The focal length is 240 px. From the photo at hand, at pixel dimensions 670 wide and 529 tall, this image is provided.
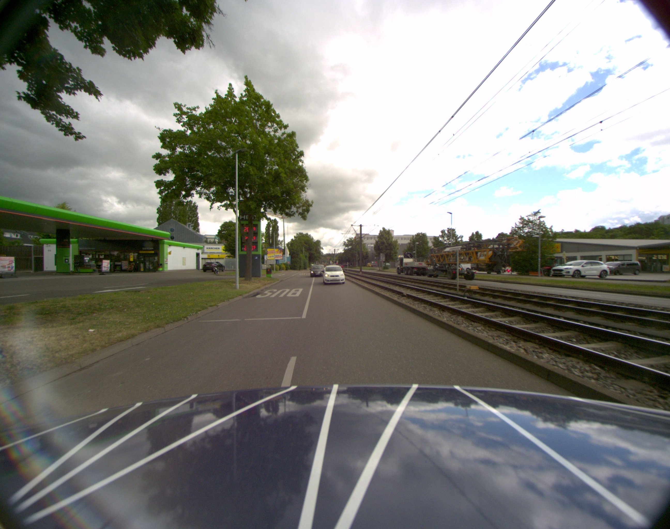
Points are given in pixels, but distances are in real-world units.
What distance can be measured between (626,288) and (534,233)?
13.6 m

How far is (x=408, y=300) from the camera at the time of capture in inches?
379

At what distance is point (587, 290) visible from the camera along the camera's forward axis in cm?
1447

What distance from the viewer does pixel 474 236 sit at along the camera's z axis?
6106cm

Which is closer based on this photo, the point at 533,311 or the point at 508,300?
the point at 533,311

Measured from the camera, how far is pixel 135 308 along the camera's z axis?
24.8ft

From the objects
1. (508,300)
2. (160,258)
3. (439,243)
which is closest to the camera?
(508,300)

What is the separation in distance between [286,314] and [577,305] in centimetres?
996

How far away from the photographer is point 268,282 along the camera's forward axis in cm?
1949

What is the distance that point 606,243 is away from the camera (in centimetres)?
4151

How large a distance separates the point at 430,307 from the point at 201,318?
7.50 meters

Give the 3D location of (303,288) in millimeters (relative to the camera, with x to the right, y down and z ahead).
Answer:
(-2361, 1523, 17128)

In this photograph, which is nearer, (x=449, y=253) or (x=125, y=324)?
(x=125, y=324)

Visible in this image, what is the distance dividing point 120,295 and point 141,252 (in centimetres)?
2812

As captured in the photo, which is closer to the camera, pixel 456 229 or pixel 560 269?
pixel 560 269

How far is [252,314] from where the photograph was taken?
836 cm

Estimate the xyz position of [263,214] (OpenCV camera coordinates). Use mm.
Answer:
(-5323, -3860, 17281)

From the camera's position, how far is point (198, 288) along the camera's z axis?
12.8 metres

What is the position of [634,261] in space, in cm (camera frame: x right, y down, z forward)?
(4803, -95, 3792)

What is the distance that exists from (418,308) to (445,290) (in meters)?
6.40

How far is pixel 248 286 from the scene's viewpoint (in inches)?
625

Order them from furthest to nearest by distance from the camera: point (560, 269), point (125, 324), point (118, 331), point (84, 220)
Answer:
point (560, 269), point (84, 220), point (125, 324), point (118, 331)

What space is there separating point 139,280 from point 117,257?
1009 inches
